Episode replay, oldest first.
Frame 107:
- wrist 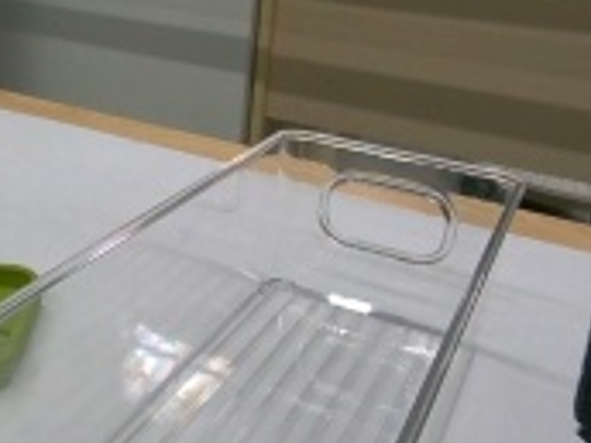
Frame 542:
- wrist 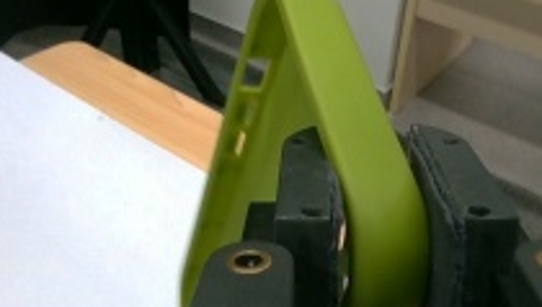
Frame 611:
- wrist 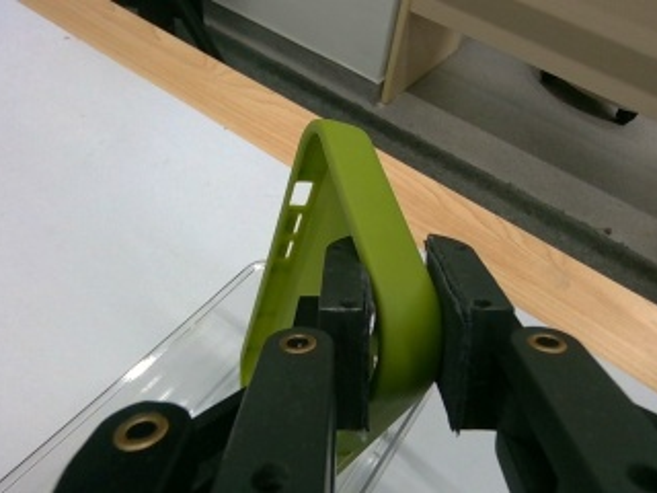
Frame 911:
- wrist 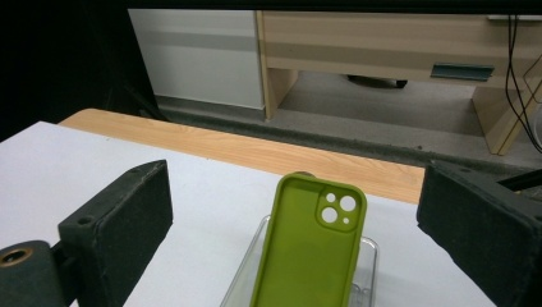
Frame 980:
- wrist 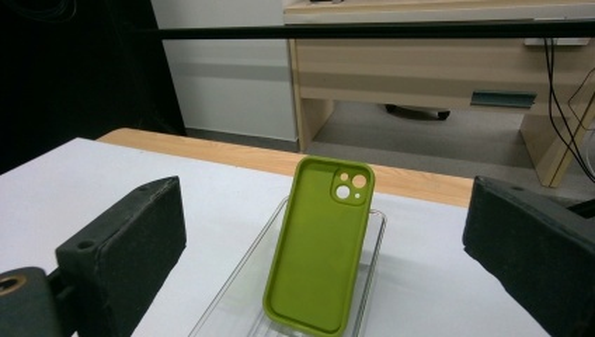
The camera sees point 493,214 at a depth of 8cm.
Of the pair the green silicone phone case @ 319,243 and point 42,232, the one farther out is point 42,232.
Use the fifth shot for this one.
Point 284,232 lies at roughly 28cm from the camera.
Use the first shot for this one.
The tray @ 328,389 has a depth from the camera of 28cm.
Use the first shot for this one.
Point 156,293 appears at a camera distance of 25cm.
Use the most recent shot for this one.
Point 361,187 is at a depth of 28cm.
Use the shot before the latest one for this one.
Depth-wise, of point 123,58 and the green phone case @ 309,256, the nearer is the green phone case @ 309,256.
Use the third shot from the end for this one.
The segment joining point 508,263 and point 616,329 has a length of 9cm.
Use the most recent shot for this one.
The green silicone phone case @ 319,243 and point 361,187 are 6cm apart.
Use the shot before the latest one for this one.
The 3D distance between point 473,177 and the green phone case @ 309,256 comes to 17cm.
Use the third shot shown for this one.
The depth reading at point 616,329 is 32cm.
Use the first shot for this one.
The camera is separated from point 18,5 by 172cm.
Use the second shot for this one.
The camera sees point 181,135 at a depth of 59cm.
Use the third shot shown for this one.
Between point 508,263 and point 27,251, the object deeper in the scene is point 508,263.
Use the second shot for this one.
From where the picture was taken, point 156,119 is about 61cm away.
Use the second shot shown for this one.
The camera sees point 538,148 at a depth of 155cm.
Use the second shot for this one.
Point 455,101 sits 173cm from the camera.
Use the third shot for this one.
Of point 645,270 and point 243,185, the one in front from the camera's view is point 243,185.
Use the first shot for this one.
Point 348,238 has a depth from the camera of 34cm.
